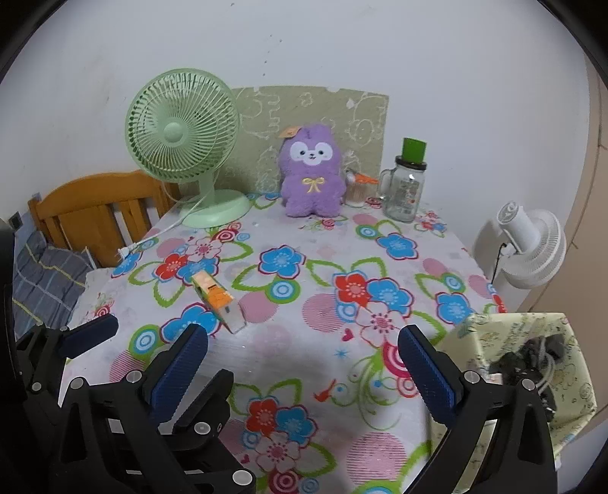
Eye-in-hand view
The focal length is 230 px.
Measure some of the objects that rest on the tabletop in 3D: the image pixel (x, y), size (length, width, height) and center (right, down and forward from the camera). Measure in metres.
small orange white box: [224, 305], [0.072, 0.028, 0.054], [-0.106, 0.068, 0.261] m

